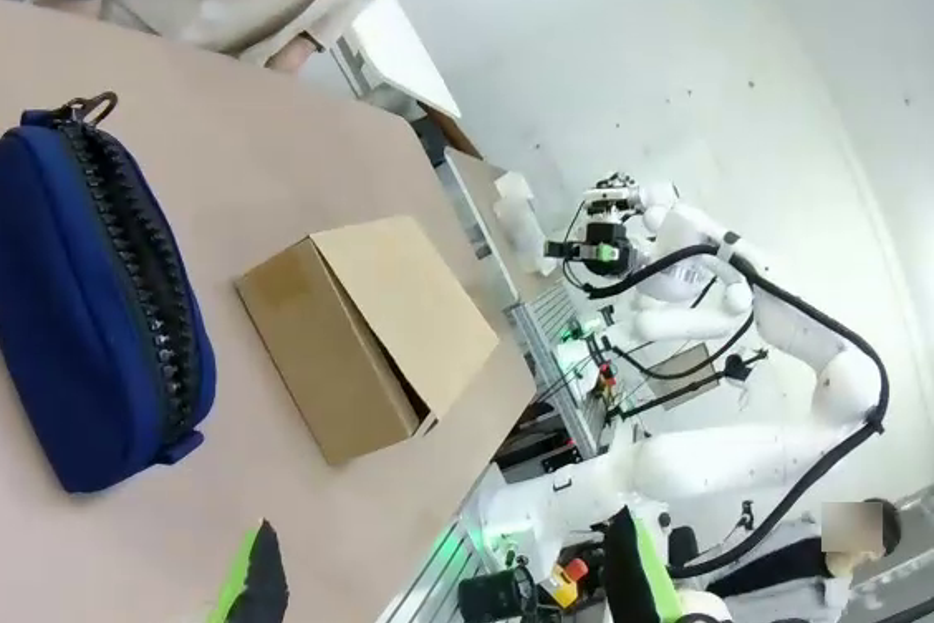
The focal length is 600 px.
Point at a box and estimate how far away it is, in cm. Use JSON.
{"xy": [376, 337], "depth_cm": 48.0}
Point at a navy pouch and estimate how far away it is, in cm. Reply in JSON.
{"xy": [67, 236], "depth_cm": 23.6}
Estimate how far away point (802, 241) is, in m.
2.799
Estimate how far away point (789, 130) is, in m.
2.672
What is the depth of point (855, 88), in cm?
214.5
